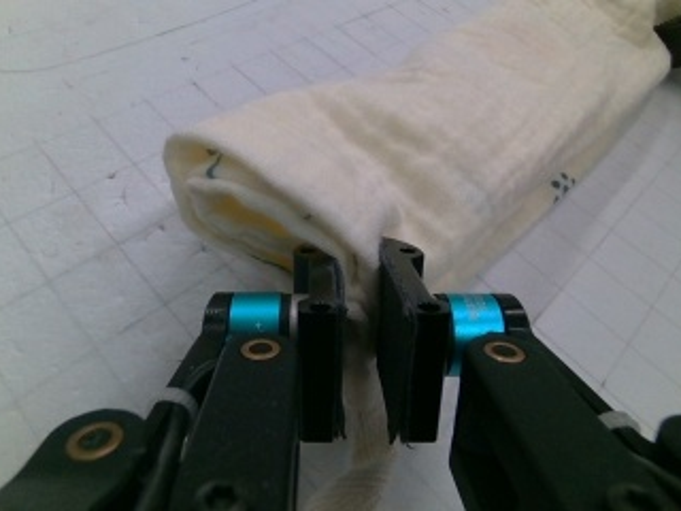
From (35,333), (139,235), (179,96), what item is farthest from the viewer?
(179,96)

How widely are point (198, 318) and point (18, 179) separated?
72mm

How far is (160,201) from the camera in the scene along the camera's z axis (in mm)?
139

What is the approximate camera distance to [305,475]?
0.288 ft

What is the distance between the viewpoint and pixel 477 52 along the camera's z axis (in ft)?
0.589

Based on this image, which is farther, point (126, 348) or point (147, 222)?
point (147, 222)

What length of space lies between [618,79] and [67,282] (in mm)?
220

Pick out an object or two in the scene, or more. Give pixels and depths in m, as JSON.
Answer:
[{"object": "cloth", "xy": [433, 150], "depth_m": 0.128}]

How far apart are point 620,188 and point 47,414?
0.682ft

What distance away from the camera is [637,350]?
0.147 metres

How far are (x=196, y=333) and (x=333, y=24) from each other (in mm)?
163

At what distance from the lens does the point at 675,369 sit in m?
0.146

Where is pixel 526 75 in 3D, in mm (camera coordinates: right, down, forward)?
(70, -68, 178)

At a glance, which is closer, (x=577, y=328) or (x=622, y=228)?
(x=577, y=328)

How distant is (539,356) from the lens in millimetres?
71

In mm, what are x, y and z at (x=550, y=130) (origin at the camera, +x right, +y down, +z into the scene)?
(71, -42, 161)

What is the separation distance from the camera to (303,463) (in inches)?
3.50

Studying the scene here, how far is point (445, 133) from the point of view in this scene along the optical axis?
0.133 meters
